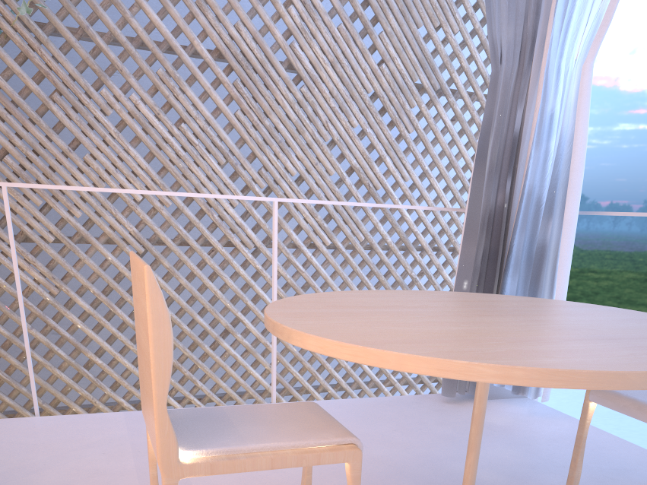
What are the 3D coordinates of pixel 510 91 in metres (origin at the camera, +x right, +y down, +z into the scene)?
(0.43, -0.32, 1.66)

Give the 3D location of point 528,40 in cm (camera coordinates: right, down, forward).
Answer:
(46, -42, 167)

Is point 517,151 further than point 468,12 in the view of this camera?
No

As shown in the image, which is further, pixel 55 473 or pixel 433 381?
pixel 433 381

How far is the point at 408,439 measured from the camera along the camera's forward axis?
1342 millimetres

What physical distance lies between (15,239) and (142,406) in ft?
7.76

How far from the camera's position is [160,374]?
0.61m

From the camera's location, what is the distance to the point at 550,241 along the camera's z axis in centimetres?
152

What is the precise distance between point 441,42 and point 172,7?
4.39 feet

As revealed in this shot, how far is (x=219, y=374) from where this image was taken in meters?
4.49

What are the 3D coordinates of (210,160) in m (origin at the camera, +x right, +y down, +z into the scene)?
(-0.51, -0.34, 3.17)

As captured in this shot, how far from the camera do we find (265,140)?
329 cm

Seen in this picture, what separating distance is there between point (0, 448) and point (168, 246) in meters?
1.94

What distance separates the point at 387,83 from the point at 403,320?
2.87 metres

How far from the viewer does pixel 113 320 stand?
424 cm

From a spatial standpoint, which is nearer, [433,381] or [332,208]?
[332,208]

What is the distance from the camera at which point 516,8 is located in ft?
5.42

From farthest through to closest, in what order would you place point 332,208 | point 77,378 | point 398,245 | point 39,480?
point 398,245
point 332,208
point 77,378
point 39,480

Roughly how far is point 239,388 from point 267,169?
1856 millimetres

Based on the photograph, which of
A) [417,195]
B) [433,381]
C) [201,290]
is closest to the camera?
[201,290]

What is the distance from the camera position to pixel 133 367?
303 centimetres

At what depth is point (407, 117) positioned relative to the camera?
361 centimetres

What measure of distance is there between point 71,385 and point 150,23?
1.55 metres
